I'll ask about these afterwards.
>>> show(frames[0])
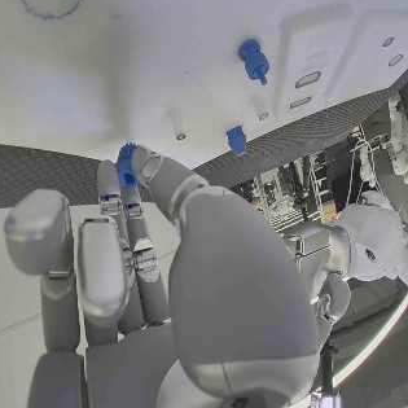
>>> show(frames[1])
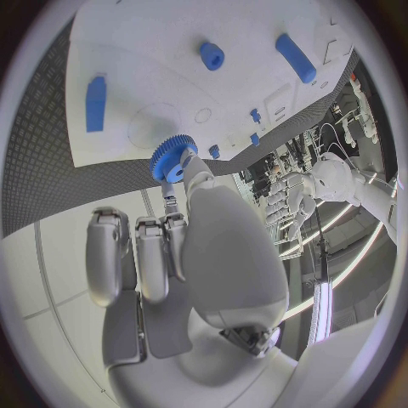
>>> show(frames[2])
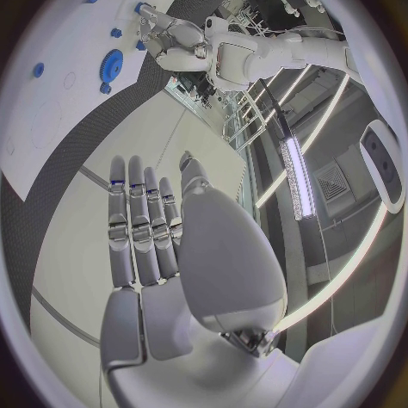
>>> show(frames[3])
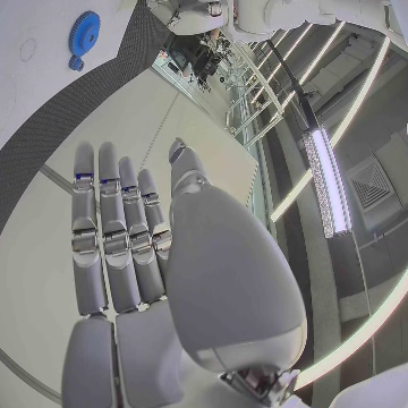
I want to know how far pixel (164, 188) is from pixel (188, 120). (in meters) around 0.493 metres
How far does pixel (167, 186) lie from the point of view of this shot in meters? around 1.157 metres
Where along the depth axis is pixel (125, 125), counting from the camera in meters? around 1.006 metres
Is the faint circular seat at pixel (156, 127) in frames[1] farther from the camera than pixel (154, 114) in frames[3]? no
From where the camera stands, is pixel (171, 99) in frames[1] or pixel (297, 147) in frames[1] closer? pixel (171, 99) in frames[1]
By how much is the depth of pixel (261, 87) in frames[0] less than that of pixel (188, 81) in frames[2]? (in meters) 1.299 metres
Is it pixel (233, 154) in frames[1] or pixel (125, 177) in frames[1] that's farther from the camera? pixel (233, 154) in frames[1]
